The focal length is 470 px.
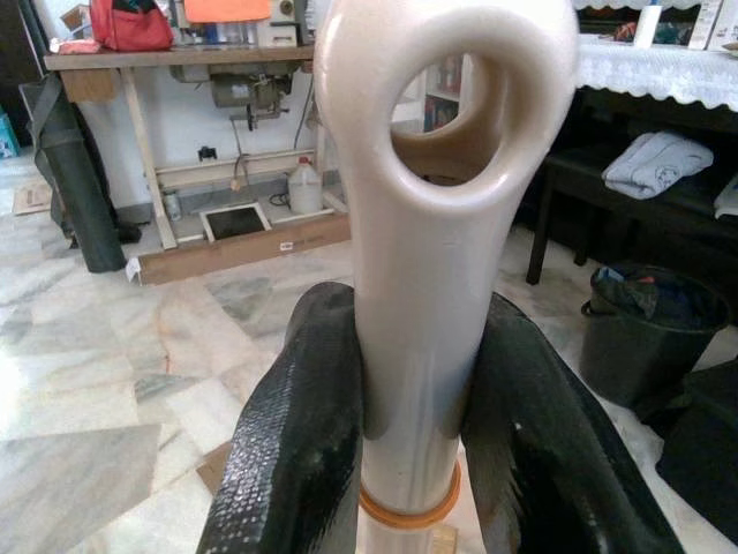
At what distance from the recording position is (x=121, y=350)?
1294 mm

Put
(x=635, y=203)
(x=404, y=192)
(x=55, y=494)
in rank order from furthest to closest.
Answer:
(x=635, y=203)
(x=55, y=494)
(x=404, y=192)

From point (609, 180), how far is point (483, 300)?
1.275 meters

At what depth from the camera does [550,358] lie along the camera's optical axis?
0.236 ft

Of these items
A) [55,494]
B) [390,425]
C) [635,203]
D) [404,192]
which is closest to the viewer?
[404,192]

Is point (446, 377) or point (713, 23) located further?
point (713, 23)

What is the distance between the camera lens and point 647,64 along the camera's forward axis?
3.893ft

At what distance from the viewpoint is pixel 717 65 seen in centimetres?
106.8

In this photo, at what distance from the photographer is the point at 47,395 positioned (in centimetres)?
114.8

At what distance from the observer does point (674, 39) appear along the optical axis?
1200 millimetres

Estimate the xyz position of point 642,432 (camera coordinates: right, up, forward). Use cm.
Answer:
(60.8, -35.4, 105.1)

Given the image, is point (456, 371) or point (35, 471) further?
point (35, 471)

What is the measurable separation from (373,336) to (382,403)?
0.015 metres

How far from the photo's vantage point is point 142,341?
1.328 meters

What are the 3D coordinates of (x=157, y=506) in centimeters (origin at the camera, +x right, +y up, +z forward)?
(-41.9, -45.0, 90.9)

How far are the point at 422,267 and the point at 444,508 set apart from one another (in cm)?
6.7

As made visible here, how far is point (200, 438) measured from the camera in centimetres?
104.1

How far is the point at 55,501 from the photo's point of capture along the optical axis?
0.918 meters

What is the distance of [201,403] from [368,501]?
1136 mm

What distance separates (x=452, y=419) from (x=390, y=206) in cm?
4.4

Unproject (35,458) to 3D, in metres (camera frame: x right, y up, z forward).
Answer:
(-0.718, -0.391, 0.997)

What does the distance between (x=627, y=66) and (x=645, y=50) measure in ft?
0.164
